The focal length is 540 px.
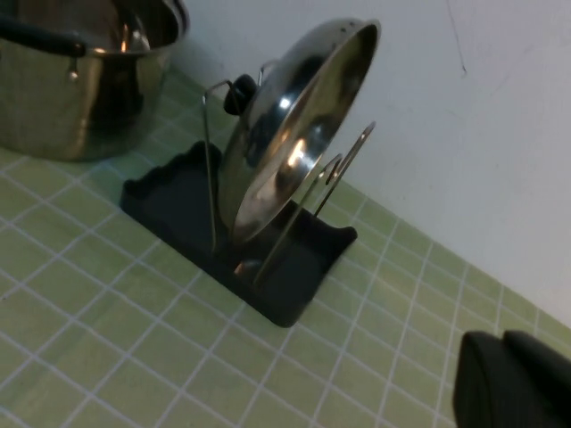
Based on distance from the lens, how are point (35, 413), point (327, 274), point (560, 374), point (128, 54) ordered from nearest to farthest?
point (560, 374) < point (35, 413) < point (128, 54) < point (327, 274)

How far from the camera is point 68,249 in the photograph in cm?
44.9

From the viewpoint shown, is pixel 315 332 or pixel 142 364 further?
pixel 315 332

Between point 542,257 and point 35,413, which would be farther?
point 542,257

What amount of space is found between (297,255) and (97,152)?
22.3cm

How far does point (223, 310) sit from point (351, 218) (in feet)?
0.772

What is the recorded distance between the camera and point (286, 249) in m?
0.562

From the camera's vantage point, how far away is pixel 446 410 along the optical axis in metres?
0.498

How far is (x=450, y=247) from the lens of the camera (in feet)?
2.249

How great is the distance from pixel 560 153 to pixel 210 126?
15.60 inches

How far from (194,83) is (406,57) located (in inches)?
10.91

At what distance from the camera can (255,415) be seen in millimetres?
415

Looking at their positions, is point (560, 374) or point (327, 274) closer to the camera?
point (560, 374)

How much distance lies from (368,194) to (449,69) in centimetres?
18.2

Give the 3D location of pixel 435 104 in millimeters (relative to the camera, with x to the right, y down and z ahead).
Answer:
(169, -135, 606)

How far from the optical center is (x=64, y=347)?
0.390m

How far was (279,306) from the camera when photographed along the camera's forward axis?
46.9 centimetres

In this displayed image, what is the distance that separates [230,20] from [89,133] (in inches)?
10.09

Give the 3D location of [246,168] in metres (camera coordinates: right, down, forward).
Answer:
(-0.028, -0.043, 0.400)

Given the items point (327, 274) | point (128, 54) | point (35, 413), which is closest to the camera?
point (35, 413)

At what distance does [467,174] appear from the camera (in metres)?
0.630

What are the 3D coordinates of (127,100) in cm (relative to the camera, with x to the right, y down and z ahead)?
(-14.5, -11.6, 50.3)

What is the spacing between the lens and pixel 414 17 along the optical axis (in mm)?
570
